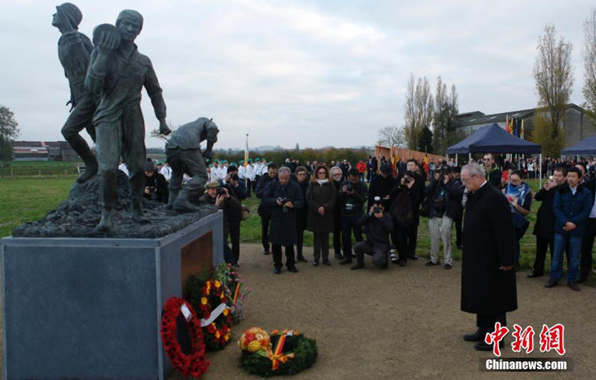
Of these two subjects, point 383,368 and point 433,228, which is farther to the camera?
point 433,228

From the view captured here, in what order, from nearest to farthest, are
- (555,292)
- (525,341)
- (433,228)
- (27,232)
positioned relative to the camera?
(27,232) < (525,341) < (555,292) < (433,228)

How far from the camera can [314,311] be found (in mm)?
5867

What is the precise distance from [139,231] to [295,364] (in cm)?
180

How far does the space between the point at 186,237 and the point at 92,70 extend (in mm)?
1756

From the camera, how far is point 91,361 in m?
3.98

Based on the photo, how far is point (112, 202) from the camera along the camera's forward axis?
4.26m

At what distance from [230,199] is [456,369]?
4646 millimetres

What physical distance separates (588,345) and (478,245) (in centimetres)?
152

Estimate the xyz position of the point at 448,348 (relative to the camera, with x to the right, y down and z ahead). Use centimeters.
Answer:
(150, 158, 468)

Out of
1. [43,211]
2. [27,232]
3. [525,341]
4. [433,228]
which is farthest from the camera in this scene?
[43,211]

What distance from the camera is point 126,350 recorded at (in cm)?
395

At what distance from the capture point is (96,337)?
3.97 meters

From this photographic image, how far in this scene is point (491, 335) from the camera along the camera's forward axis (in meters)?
4.59

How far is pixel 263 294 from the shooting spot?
6637 mm

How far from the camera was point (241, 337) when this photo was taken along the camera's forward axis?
449 cm

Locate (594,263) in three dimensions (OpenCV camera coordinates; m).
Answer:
(5.03, 1.25, 7.96)

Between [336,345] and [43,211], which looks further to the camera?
[43,211]

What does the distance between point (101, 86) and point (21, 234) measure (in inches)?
57.5

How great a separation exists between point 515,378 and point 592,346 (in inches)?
47.8

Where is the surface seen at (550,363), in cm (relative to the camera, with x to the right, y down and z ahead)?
(230, 159, 427)

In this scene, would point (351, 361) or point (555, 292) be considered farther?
point (555, 292)

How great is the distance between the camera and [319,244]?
835cm
